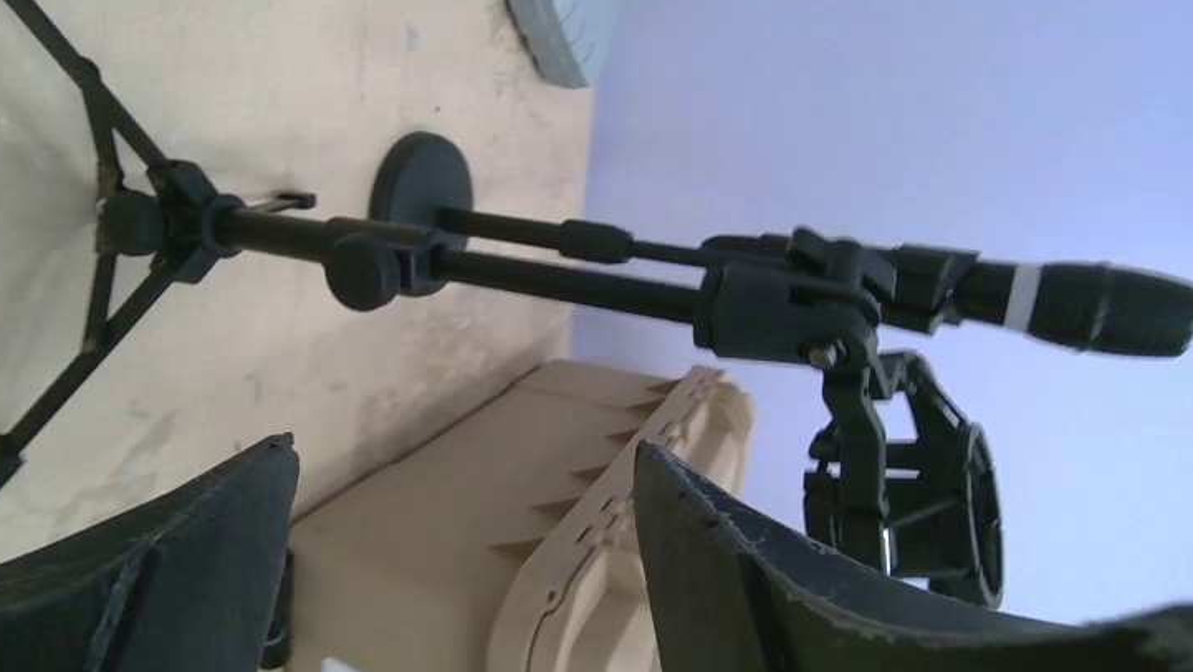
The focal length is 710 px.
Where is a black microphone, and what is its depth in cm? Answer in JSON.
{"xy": [1104, 308], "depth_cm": 33.3}
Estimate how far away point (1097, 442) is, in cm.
63.4
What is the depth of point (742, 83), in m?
0.697
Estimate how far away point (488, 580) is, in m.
0.367
